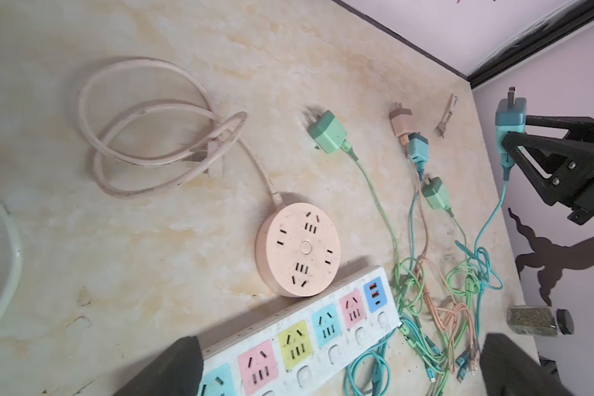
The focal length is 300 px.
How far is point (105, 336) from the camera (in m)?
0.242
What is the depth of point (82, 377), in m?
0.228
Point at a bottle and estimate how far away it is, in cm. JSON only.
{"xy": [528, 320], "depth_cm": 61.2}
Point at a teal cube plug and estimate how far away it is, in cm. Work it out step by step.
Location: (327, 131)
Endpoints: (318, 120), (340, 147)
Size in pixels = √((340 - 318)² + (147 - 120)²) = 35 px
Physical size ≈ 4.8 cm
Depth = focal length × physical size / size in pixels = 300 × 4.8 / 35 = 41.1 cm
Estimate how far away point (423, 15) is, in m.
0.692
